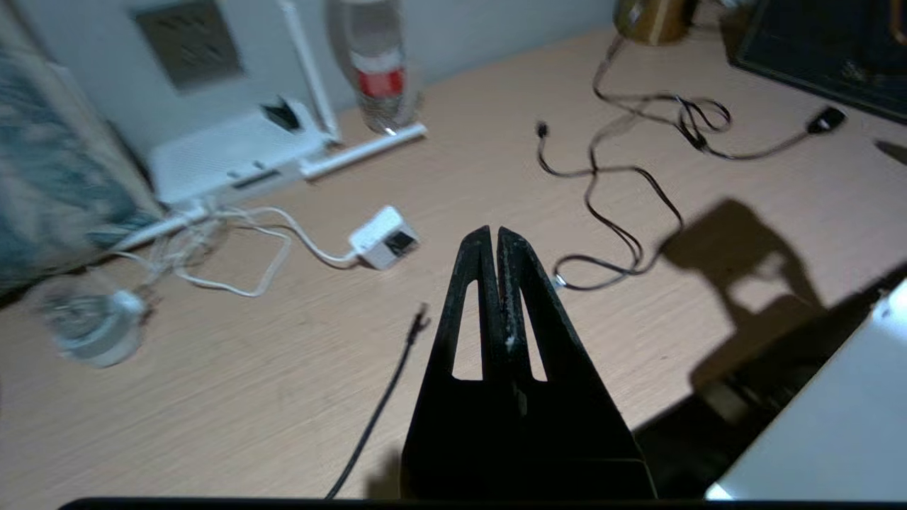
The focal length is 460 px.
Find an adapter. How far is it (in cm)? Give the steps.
Position in the image: (382, 237)
Edges: (360, 259), (405, 222)
Span in pixels = √((405 − 360)² + (259 − 222)²) = 58 px
Actual span ≈ 6.3 cm
Depth = focal length × actual span / span in pixels = 460 × 6.3 / 58 = 50.0 cm
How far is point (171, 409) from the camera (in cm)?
42.7
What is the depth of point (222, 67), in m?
0.582
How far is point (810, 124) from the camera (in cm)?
65.0
